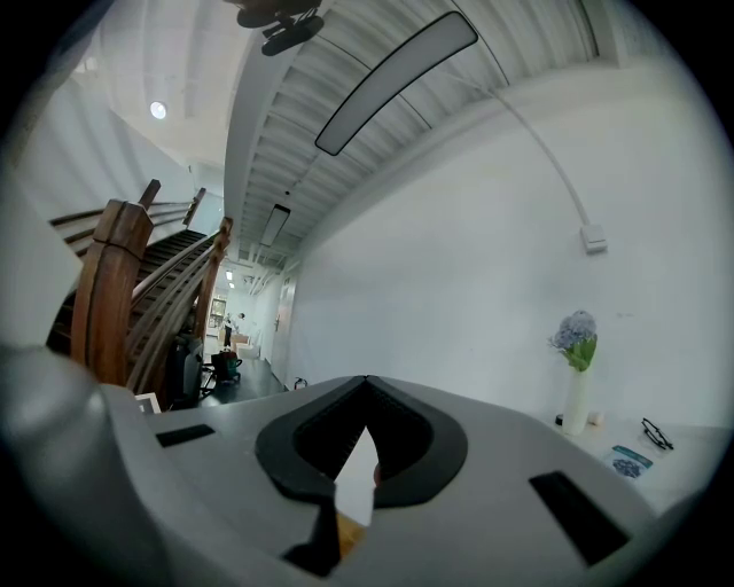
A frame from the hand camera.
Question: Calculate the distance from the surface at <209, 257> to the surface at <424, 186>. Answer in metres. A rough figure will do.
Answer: ~2.50 m

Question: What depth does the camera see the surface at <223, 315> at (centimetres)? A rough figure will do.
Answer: ~383 cm

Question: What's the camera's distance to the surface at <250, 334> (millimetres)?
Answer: ~4018 mm

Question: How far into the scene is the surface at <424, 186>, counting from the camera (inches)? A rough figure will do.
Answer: ~39 in

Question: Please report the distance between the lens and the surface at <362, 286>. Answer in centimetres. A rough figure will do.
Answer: ~127 cm

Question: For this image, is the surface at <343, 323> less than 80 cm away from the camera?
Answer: Nope

